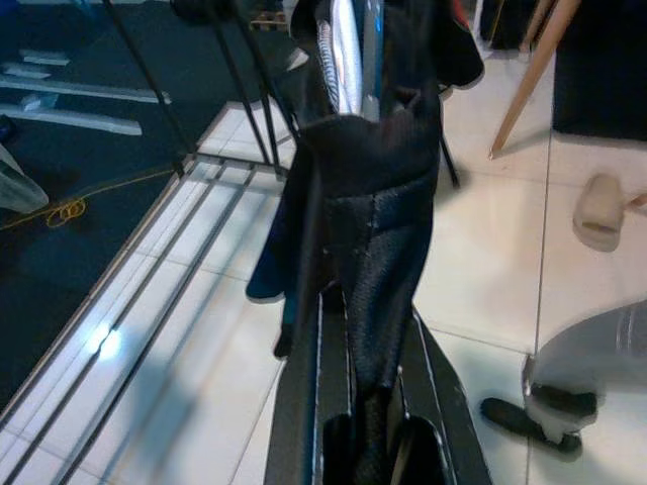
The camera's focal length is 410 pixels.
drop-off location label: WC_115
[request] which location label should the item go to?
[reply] it goes to WC_115
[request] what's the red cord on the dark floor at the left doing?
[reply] it's yellow, not red, and it's partly coiled up
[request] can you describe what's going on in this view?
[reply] a dark piece of fabric hangs in front of the camera, over a black gripper, with pale shiny floor tiles below. there's a black metal rack frame on the left next to a dark floor area with a coiled yellow cord. on the right there are wooden legs, a beige slipper and part of someone's foot in a dark shoe or slipper.
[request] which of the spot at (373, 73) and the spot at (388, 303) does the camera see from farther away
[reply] the spot at (373, 73)
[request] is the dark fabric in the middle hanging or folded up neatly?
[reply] it's hanging down loosely.
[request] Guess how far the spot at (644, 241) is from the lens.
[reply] 40 in
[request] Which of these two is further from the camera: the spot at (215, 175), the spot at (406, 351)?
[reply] the spot at (215, 175)
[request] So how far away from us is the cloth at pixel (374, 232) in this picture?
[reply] 3 in
